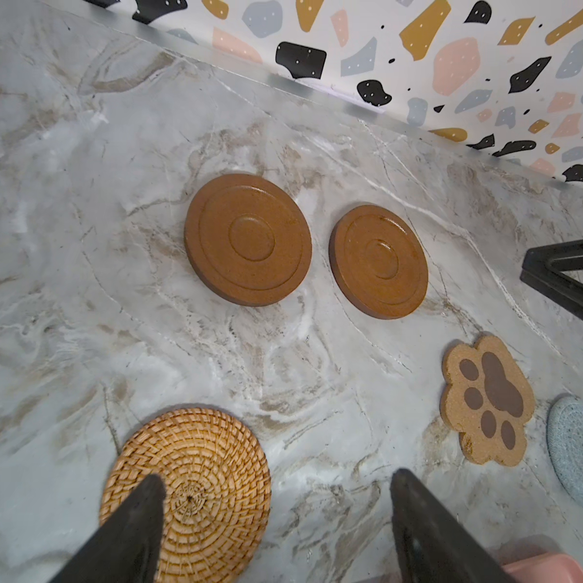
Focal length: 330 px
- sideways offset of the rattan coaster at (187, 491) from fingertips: Left 6 centimeters.
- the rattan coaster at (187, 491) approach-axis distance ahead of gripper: 7 centimeters.
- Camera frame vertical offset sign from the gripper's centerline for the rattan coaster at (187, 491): Down.
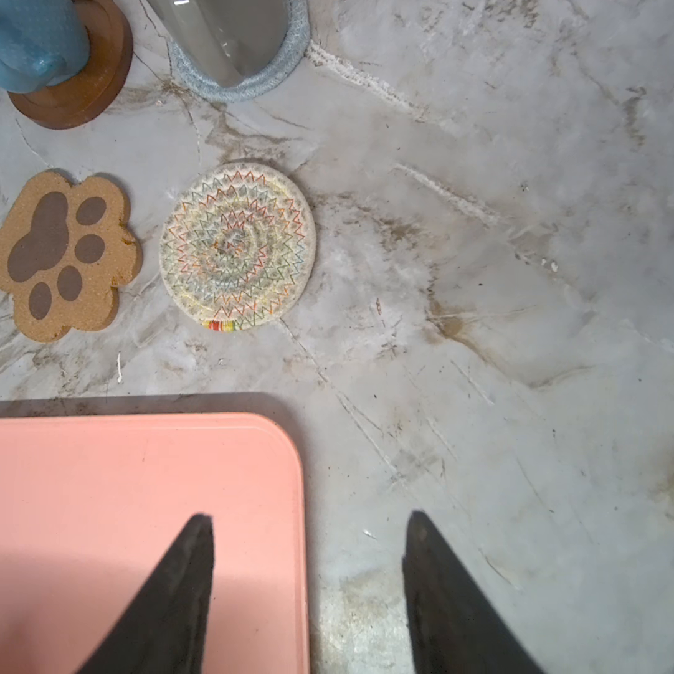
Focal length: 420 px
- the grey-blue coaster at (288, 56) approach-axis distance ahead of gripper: 26 centimeters.
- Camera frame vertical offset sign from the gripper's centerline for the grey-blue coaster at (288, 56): Up.
